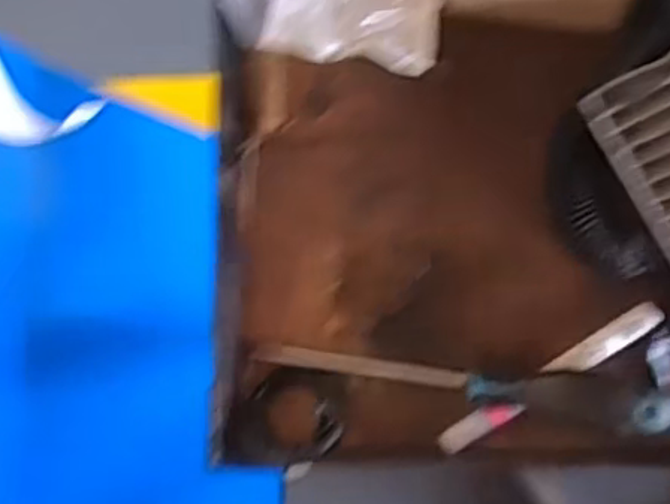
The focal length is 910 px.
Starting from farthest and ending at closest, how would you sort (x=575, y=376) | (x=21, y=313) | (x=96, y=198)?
(x=96, y=198)
(x=21, y=313)
(x=575, y=376)

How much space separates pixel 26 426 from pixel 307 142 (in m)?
0.305

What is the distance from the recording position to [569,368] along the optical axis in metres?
0.529

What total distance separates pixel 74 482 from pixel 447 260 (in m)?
0.362

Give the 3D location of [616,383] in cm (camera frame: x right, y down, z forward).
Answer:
(16.6, 7.8, 52.6)

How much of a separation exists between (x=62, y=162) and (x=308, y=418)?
30.7cm

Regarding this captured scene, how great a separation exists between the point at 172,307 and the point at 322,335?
0.997 feet

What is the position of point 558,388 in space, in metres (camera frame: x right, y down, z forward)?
(0.135, 0.082, 0.541)

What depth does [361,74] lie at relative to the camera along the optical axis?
55.9cm

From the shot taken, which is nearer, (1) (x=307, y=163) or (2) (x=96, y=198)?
(1) (x=307, y=163)

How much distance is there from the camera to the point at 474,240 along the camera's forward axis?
0.558m

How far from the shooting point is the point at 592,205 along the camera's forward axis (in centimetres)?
52.5

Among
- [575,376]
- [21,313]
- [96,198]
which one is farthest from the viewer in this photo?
[96,198]

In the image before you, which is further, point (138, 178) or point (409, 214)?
point (138, 178)

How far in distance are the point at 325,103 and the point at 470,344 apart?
17.4cm

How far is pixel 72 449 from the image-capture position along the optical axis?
0.726m

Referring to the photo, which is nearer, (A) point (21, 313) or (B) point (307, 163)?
(B) point (307, 163)

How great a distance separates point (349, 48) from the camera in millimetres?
554

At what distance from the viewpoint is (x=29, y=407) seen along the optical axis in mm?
683

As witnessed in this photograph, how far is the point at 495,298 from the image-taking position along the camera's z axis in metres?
0.552

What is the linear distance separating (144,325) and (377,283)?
0.308 metres

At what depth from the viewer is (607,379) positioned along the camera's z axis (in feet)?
1.735

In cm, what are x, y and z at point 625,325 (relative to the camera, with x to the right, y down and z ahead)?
(16.8, 4.2, 51.5)
